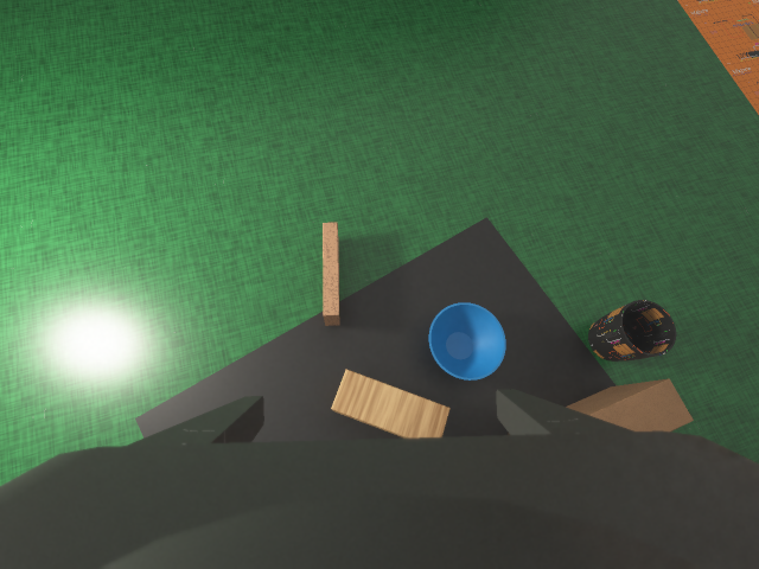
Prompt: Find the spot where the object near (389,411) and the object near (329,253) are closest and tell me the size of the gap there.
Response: 0.06 m.

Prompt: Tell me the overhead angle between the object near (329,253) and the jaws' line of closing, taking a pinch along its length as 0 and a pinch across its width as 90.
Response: 89°.

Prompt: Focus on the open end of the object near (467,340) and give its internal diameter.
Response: 0.08 m.

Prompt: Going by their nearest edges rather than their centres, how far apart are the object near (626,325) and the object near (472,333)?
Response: 0.12 m.

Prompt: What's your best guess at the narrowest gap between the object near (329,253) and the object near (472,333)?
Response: 0.10 m.

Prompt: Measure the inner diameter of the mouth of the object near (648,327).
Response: 0.06 m.

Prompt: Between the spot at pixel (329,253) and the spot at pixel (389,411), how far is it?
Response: 0.19 m.

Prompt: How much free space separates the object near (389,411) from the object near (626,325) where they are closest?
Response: 0.21 m.

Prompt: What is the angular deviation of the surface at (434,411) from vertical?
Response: 90°.

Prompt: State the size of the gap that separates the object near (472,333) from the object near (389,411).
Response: 0.04 m.

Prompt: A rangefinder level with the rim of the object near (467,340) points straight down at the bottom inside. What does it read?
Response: 0.03 m.

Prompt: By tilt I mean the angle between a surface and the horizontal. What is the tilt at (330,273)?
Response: 1°.

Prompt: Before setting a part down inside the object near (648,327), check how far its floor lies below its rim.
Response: 0.06 m.

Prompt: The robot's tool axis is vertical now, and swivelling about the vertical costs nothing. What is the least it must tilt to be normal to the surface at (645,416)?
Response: 0°.

